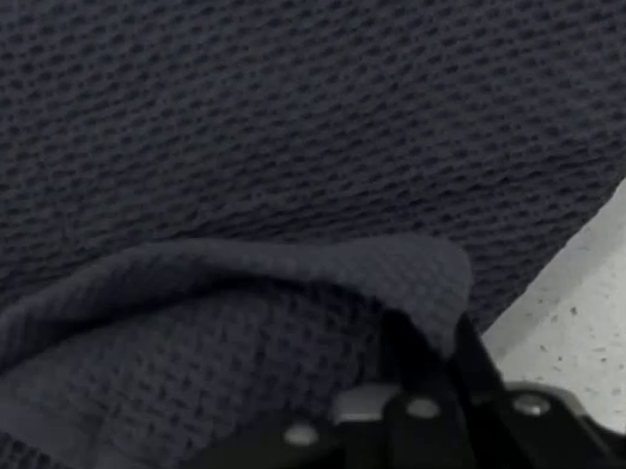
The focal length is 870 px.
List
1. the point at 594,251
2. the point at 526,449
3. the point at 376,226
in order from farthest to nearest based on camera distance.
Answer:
the point at 594,251, the point at 376,226, the point at 526,449

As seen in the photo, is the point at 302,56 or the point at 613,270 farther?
the point at 613,270

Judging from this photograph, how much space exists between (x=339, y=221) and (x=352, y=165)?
18 mm

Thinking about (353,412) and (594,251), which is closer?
(353,412)

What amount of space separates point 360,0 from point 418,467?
15.3 centimetres

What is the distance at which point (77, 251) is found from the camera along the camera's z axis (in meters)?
0.254

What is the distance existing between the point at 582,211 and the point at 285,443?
162 millimetres

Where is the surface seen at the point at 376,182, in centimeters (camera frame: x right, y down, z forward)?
(1.8, -1.5, 25.0)

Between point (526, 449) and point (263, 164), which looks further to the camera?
point (263, 164)

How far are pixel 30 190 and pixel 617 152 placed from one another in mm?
164

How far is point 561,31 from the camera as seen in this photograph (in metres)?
0.236

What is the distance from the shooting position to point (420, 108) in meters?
0.243

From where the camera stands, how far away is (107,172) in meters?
0.246

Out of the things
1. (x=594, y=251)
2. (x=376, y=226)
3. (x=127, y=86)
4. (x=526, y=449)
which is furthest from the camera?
(x=594, y=251)

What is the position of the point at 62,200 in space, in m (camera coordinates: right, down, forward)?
(-0.072, -0.010, 0.248)

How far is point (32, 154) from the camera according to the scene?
0.783 ft

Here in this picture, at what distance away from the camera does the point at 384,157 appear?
0.248 m

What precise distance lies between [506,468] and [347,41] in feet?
0.470

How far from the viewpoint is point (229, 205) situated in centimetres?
25.2

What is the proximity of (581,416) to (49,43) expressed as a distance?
0.544ft

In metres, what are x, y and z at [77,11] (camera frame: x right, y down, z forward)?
(-0.061, -0.058, 0.226)

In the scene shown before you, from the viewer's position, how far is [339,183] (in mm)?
251

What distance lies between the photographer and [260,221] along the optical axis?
0.255 meters
